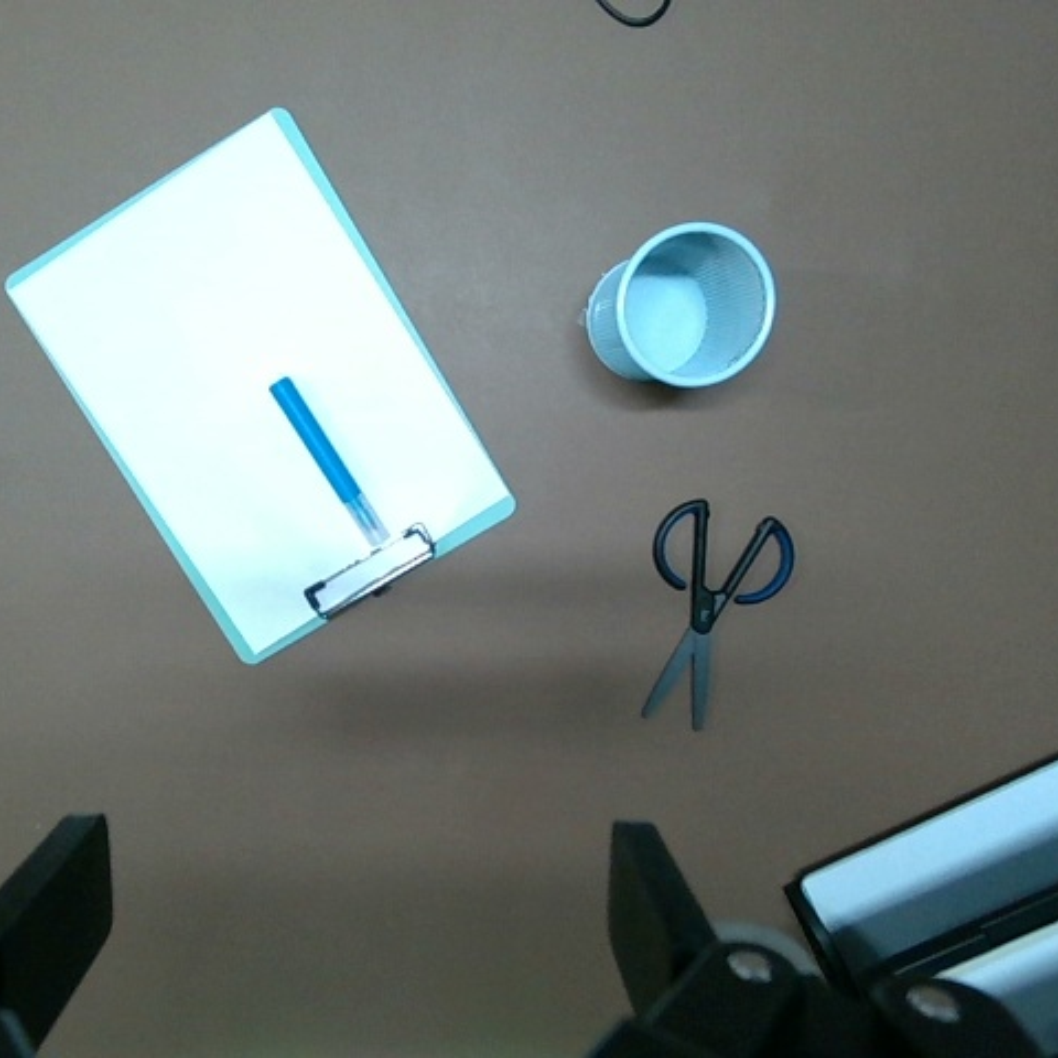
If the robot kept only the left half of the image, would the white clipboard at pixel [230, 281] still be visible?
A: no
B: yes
B
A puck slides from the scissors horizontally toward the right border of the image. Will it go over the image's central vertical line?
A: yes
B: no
B
